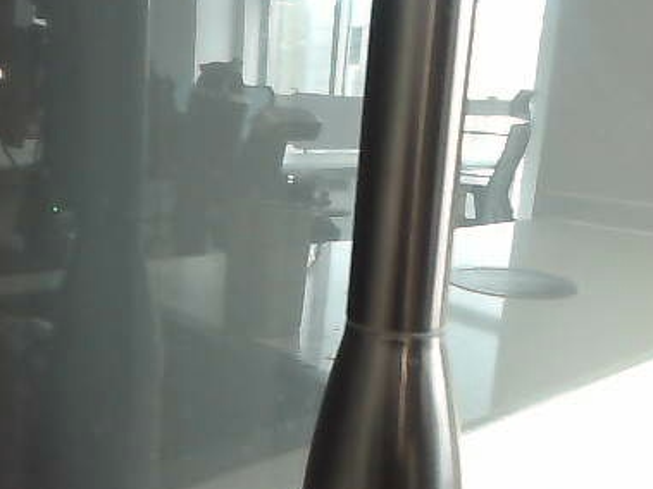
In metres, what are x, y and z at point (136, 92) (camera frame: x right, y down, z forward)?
(-0.054, -0.043, 0.220)

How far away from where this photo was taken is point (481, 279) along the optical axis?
370 mm

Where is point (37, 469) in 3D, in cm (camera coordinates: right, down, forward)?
(-8.1, 6.3, 21.8)

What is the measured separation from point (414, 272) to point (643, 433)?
0.352m

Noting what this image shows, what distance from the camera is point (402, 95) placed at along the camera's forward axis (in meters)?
0.169

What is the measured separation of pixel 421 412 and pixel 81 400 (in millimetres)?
104

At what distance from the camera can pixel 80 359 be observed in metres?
0.222

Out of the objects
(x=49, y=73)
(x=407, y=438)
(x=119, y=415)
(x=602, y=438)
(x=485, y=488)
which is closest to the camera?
(x=407, y=438)

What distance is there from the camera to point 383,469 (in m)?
0.175

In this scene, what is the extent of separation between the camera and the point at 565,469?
0.407m

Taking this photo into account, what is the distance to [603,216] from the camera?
445 mm

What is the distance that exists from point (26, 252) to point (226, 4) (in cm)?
9.5

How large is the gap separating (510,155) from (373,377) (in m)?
0.218

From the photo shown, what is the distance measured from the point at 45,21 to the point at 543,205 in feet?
0.889

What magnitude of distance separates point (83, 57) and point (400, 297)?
107mm

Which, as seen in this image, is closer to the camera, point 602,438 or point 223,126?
point 223,126

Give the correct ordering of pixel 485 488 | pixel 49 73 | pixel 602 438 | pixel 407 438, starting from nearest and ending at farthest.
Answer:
pixel 407 438, pixel 49 73, pixel 485 488, pixel 602 438

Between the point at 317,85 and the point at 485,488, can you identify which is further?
the point at 485,488

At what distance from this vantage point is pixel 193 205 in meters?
0.241

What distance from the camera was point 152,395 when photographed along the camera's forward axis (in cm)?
24.2

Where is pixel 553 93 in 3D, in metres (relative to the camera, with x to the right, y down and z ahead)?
(0.111, -0.074, 0.385)

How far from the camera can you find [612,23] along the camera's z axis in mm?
414
